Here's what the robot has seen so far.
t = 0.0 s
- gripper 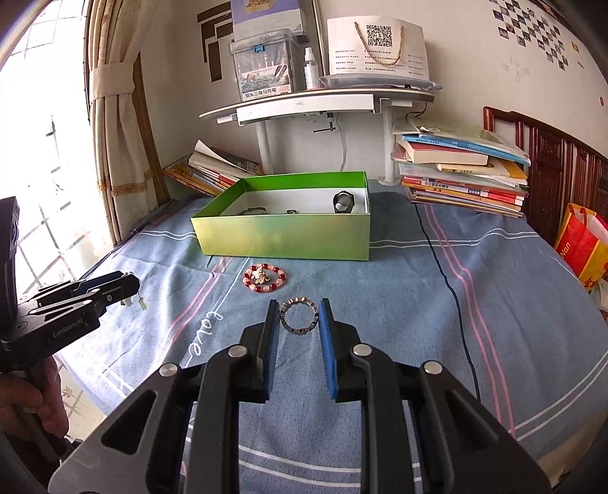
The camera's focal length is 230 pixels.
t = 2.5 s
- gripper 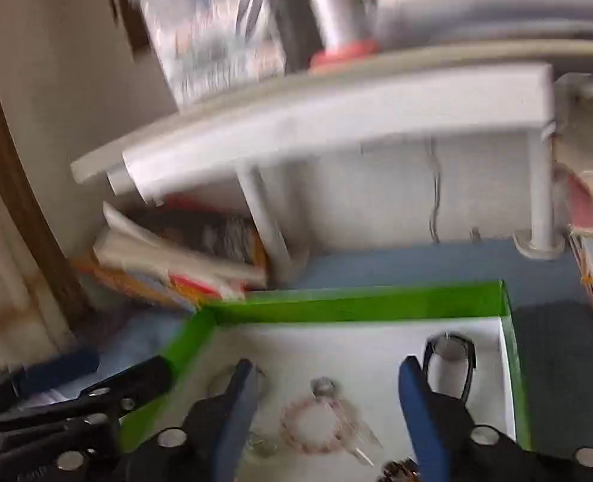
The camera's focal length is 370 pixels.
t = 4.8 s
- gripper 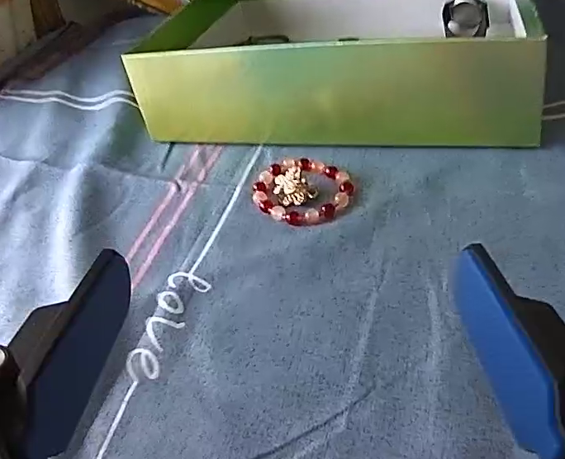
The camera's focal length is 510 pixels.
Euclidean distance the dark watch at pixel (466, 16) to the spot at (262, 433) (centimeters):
37.5
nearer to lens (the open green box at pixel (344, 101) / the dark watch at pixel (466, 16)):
open green box
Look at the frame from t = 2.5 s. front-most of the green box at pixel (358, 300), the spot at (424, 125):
spot at (424, 125)
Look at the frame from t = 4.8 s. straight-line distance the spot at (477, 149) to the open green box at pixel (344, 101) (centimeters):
8.7
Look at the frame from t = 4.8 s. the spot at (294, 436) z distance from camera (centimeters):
18.9
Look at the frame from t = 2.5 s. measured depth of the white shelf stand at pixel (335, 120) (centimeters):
16.6
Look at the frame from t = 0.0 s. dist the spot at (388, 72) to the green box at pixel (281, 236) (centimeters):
44.7
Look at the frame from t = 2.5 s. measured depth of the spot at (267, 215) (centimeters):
47.1
